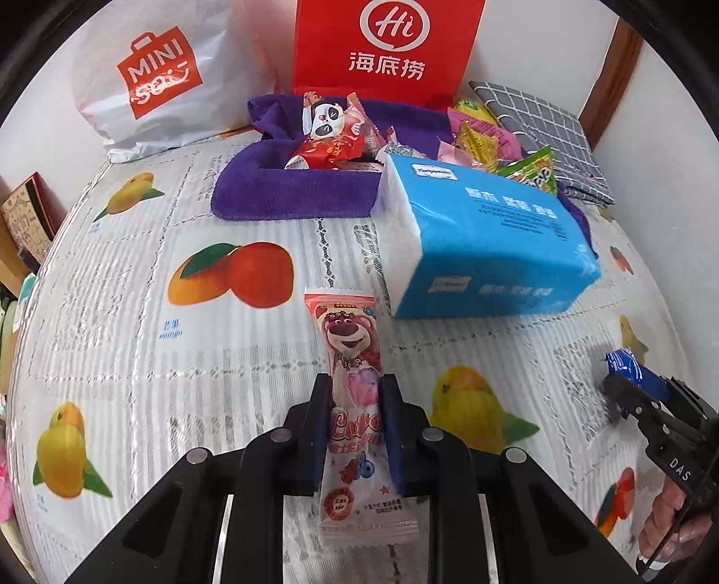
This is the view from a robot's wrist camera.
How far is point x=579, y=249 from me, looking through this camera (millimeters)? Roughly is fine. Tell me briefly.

Estimated at 136 mm.

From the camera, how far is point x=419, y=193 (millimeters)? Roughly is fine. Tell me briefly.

130 mm, roughly.

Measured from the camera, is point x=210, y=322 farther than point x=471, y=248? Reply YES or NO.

YES.

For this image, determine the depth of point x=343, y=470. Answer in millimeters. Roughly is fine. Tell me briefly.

Looks like 84 mm.

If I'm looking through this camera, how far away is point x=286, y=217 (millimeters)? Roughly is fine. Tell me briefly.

Close to 186 mm.

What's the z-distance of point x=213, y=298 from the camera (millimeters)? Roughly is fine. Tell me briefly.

Close to 148 mm.

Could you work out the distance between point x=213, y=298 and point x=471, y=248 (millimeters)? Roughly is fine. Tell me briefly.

Somewhere around 142 mm.

